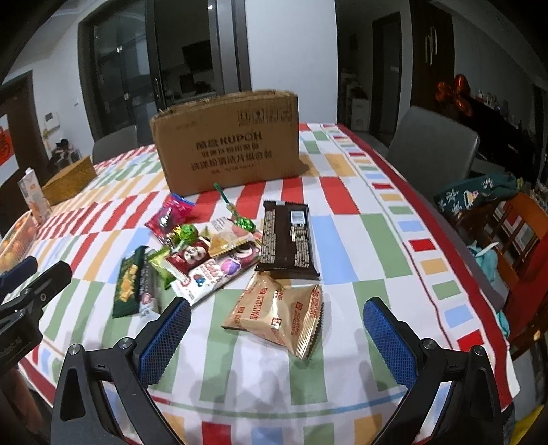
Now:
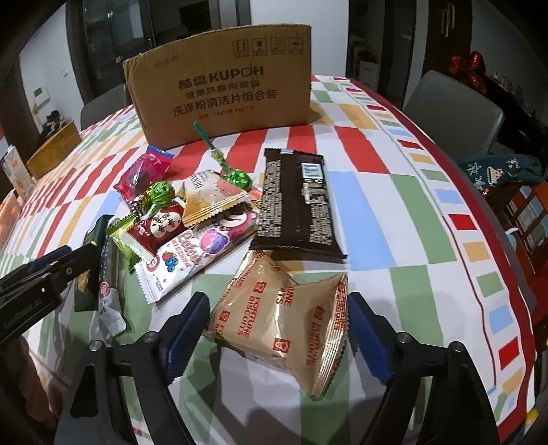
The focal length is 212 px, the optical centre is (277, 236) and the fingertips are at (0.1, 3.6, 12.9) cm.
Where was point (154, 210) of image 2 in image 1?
[183, 244]
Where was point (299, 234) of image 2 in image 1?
[287, 261]
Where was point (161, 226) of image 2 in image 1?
[192, 256]
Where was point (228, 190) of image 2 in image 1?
[239, 232]
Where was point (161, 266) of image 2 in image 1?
[192, 283]
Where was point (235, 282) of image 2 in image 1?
[246, 290]
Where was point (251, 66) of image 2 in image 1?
[252, 132]
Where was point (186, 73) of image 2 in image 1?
[202, 136]
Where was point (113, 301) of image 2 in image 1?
[154, 306]
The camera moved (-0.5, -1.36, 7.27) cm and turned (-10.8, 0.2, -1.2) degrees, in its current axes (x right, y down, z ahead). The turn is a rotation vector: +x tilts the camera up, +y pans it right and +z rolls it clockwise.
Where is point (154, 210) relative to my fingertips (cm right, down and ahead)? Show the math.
In image 1: (183, 244)
Lens distortion: too large to triangulate
Depth ≈ 16.9 cm
Right of the camera ≈ -11.2 cm
Down from the camera ≈ -2.4 cm
From the fingertips = (right, down, depth) − fingertips = (-11.2, -2.4, 16.9) − (0.1, 3.6, 12.9) = (-11.3, -6.0, 4.0) cm
Between the fingers? no
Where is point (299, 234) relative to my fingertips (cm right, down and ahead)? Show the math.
In image 1: (287, 261)
Lens distortion: small
Without the rotation = (287, 261) rotated by (10.8, -0.2, 1.2) degrees = (286, 221)
Shift in x = 286 − 299 = -13 px
Pixels from centre = 286 − 277 = 9 px
Depth = (focal length × move right − pixels from centre × move ahead) ÷ shift = (212 × (-0.5) − 9 × 7.27) ÷ (-13) = (-106 − 65.43) ÷ (-13) = -171.43 ÷ (-13) = 13.2 cm
Right of the camera = (x − centre x) × depth ÷ focal length = (299 − 277) × 13.2 ÷ 212 = 1.4 cm
Down from the camera = (y − centre y) × depth ÷ focal length = (234 − 236) × 13.2 ÷ 212 = -0.1 cm
From the fingertips = (right, down, depth) − fingertips = (1.4, -0.1, 13.2) − (0.1, 3.6, 12.9) = (1.3, -3.7, 0.3) cm
Between the fingers? no
